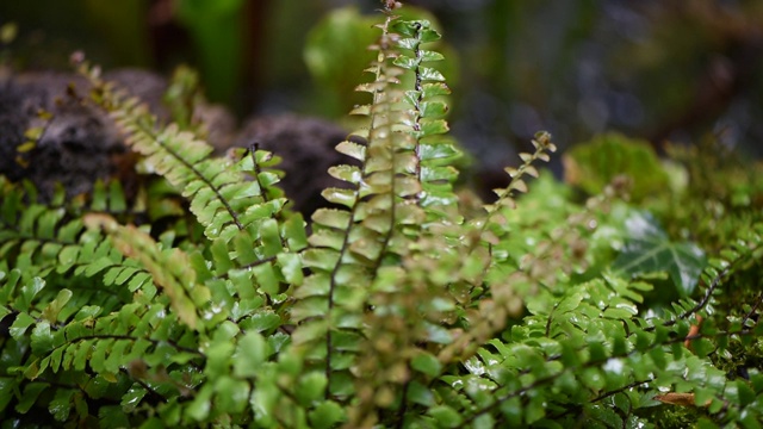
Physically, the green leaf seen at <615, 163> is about 7.8 centimetres in length.
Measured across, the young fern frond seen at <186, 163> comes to 2.5 centimetres.
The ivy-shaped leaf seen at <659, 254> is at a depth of 52.7 centimetres.
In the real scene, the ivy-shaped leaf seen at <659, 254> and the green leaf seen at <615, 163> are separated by 16.2 centimetres, point to point.
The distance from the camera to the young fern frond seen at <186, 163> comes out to 44.8 centimetres.
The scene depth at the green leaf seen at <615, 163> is 67.6 centimetres.
